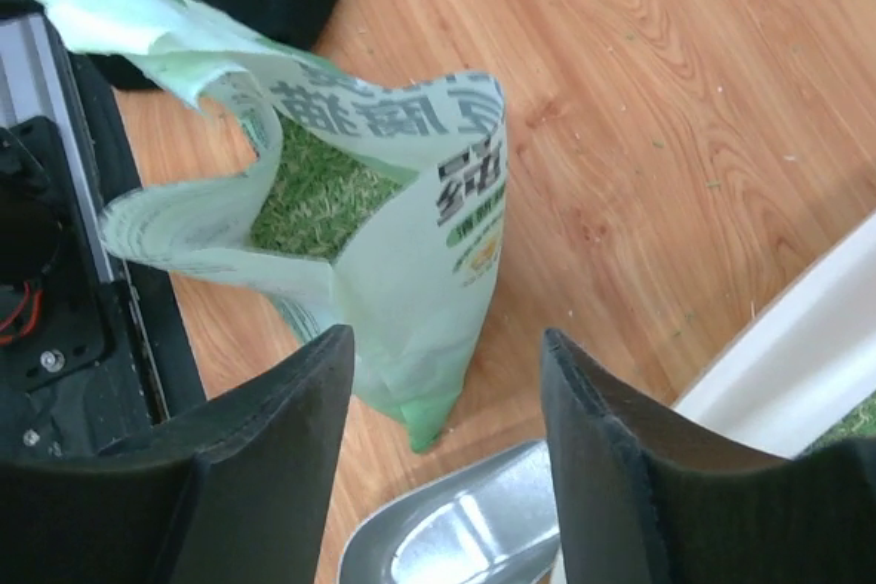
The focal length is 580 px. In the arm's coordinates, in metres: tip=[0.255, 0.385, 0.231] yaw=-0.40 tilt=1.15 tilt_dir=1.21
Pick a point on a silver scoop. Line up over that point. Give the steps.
Silver scoop: pixel (452, 552)
Going straight down, the gripper lands at: (491, 393)
Error right in the picture ≈ -0.023 m
Error up in the picture ≈ -0.090 m
Picture right, in the arm's axes = (cos(yaw), sin(yaw)) = (cos(-0.40), sin(-0.40)) = (0.921, -0.389)
Picture up, in the arm's axes = (-sin(yaw), cos(yaw)) = (0.389, 0.921)
Move = error right · picture right + error up · picture up = -0.023 · (0.921, -0.389) + (-0.090) · (0.389, 0.921) = (-0.056, -0.074) m
Goal = tip + move = (0.255, 0.385) + (-0.056, -0.074) = (0.199, 0.311) m
Length of the move = √((-0.056)² + (-0.074)²) = 0.093 m
Already lined up (within 0.02 m)? 0.093 ≥ 0.02, so no
